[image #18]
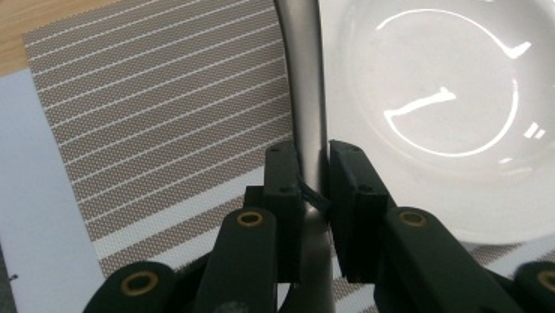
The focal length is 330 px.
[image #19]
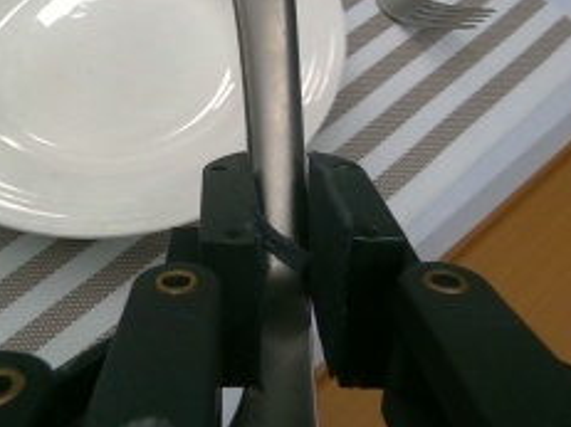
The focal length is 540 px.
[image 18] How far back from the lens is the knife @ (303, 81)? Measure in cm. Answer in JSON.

{"answer_cm": 9.8}

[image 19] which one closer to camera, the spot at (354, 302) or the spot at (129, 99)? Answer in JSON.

{"answer": "spot at (354, 302)"}

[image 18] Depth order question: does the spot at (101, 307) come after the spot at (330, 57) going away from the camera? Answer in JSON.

{"answer": false}

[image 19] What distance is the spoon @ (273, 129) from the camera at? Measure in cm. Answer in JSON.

{"answer_cm": 9.6}

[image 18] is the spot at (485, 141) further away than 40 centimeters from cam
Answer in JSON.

{"answer": false}

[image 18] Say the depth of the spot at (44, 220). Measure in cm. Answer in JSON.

{"answer_cm": 18.8}

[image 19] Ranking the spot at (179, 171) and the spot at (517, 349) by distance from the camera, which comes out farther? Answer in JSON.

{"answer": "spot at (179, 171)"}

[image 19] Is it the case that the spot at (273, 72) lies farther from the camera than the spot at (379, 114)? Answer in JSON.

{"answer": false}

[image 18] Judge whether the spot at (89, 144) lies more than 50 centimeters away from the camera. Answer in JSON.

{"answer": false}

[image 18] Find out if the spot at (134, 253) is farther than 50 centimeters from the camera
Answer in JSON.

{"answer": false}

